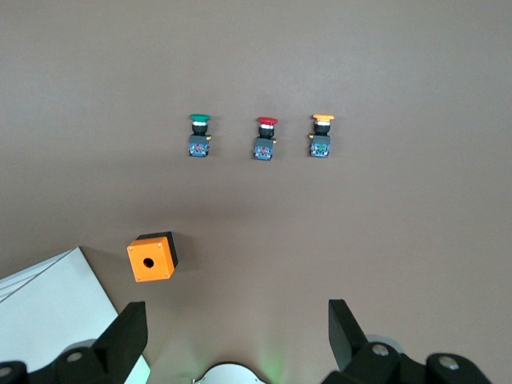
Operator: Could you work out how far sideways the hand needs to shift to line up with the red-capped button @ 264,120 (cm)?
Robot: 2.7 centimeters to the right
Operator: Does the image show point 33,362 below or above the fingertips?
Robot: below
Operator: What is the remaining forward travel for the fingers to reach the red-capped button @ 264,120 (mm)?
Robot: about 421 millimeters
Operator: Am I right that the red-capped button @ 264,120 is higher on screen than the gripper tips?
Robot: yes
